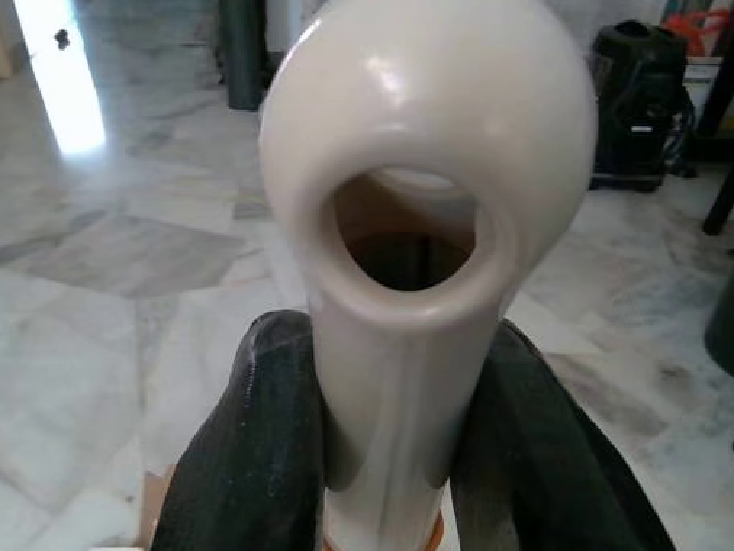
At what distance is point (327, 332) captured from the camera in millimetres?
66

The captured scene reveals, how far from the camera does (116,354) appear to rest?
109.1 cm

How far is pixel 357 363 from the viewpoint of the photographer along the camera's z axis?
0.217ft

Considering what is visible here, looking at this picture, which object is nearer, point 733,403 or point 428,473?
point 428,473

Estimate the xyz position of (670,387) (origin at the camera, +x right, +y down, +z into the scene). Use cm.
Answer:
(55.8, 20.8, 110.8)

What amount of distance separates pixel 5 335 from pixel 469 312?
1276 millimetres

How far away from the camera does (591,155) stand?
0.063m

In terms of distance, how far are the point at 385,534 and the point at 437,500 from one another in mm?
11

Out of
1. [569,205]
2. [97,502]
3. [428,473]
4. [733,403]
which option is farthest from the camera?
[733,403]

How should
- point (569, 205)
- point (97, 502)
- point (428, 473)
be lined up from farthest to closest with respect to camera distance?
1. point (97, 502)
2. point (428, 473)
3. point (569, 205)

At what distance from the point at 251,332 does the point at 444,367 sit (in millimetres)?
31

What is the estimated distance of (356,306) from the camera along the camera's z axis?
61 millimetres

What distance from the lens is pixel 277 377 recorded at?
7.3cm

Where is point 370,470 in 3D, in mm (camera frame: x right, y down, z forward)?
(0, 27, 80)

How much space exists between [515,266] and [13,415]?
111.6 centimetres

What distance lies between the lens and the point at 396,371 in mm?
65

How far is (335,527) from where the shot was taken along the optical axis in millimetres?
97

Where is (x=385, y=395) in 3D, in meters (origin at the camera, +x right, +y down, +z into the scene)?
(0.002, 0.014, 0.068)

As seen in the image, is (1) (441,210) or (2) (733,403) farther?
(2) (733,403)

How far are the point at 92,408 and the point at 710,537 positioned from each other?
994 mm

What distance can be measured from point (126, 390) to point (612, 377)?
88.8 cm

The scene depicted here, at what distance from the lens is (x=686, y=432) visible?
1.023 m
